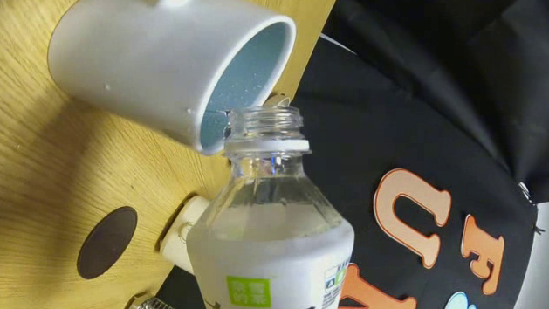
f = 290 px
[request] Which one is less deep in the scene, the spot at pixel (271, 136) or the spot at pixel (374, 154)? Answer in a sentence.
[reply] Pretty sure it's the spot at pixel (271, 136).
[request] What distance separates the spot at pixel (383, 92) from the camera? Tell me briefly.
[reply] About 38.0 inches from the camera.
[request] For my depth test, please say which of the spot at pixel (233, 189) and the spot at pixel (288, 260) is the farther object. Answer in a sentence.
[reply] It would be the spot at pixel (233, 189).
